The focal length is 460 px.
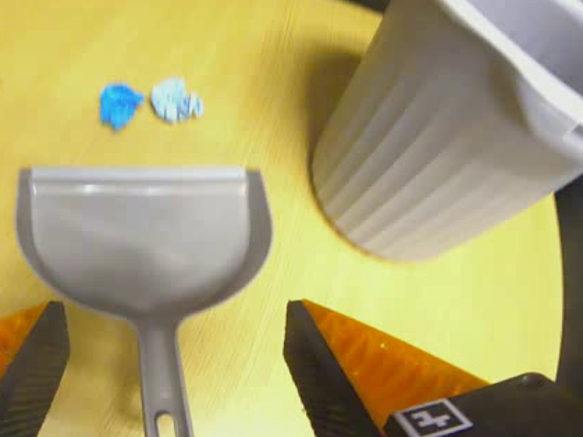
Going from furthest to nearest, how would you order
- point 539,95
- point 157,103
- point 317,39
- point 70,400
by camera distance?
point 317,39 → point 157,103 → point 70,400 → point 539,95

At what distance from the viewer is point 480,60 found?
0.684ft

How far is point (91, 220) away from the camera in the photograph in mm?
333

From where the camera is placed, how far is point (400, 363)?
119 mm

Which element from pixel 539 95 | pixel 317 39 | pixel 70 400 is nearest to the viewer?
pixel 539 95

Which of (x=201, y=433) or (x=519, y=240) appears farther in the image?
(x=519, y=240)

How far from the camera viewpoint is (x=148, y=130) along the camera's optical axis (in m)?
0.402

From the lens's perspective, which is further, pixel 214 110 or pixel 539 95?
pixel 214 110

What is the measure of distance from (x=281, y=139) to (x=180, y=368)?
0.913ft

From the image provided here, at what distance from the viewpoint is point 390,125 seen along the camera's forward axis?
11.69 inches

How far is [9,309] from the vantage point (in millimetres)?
281

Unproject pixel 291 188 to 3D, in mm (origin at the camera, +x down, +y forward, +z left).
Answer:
(-32, 427, 0)

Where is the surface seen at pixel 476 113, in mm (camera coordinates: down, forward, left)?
(-60, 236, -109)

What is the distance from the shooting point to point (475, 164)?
267 mm

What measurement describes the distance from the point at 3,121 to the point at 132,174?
0.485 ft

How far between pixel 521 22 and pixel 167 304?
404 millimetres

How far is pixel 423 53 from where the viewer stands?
240 millimetres

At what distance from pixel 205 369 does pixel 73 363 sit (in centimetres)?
9.7

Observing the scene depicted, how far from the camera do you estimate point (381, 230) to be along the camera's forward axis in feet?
1.229

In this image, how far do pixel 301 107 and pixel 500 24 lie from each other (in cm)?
24.2

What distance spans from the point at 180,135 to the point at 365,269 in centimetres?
22.8

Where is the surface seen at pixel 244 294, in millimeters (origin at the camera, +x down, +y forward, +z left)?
(71, 360, 36)

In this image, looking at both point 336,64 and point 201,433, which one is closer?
point 201,433
